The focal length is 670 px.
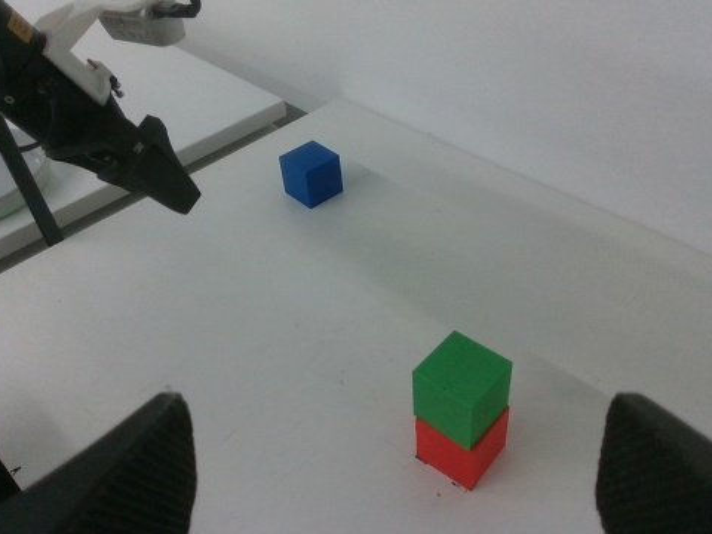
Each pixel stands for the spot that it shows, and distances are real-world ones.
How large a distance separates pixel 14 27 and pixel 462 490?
428 mm

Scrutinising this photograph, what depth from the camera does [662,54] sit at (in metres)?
0.607

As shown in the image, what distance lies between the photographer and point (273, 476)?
521mm

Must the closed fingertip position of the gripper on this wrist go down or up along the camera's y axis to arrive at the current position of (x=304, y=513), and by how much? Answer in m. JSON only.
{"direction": "down", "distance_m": 0.150}

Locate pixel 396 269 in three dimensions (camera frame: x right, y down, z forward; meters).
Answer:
(0.043, 0.002, 0.701)

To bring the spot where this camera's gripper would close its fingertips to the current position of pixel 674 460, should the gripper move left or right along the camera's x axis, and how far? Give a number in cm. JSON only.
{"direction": "right", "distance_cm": 3.8}

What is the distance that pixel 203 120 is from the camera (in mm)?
947

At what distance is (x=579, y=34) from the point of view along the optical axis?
2.147ft

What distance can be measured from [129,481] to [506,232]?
686 mm

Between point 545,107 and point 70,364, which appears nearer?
point 70,364

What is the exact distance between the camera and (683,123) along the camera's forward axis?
0.624m

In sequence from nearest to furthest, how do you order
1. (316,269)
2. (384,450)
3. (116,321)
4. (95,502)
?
1. (95,502)
2. (384,450)
3. (116,321)
4. (316,269)

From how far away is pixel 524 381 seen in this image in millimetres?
585

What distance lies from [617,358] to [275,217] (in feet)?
1.296

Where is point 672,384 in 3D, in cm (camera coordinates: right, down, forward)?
(27.1, 10.1, 57.9)

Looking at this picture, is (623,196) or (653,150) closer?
(653,150)

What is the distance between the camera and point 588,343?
0.617 m

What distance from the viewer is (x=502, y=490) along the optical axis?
0.506 m

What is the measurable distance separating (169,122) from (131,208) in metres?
0.197

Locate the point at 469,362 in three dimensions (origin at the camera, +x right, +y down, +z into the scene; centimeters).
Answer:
(7.8, 6.6, 46.3)

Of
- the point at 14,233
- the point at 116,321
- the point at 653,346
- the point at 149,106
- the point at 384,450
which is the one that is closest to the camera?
the point at 384,450

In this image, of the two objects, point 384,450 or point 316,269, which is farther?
point 316,269

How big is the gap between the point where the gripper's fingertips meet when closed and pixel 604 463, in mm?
37

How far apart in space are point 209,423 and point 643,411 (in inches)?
19.54

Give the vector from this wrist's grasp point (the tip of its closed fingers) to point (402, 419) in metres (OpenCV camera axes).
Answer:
(0.032, 0.094, 0.439)

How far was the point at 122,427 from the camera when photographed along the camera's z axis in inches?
3.98
